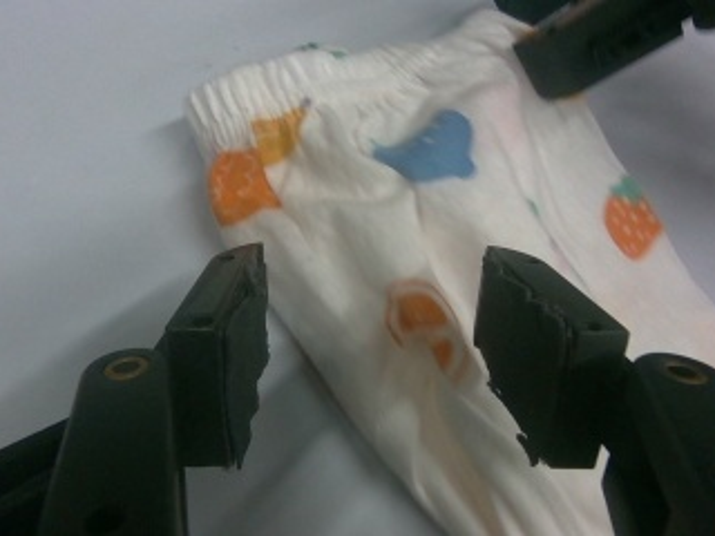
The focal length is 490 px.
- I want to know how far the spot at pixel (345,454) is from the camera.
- roughly 127 mm
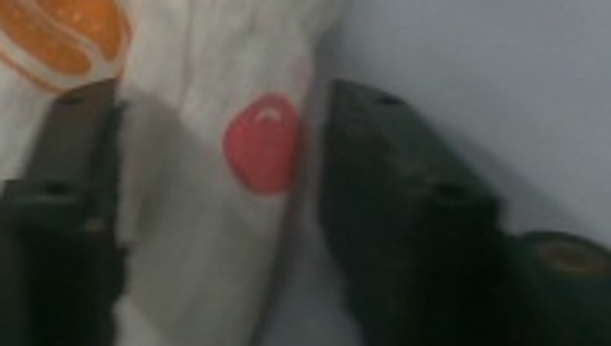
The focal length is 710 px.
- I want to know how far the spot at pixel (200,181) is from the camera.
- roughly 95 mm
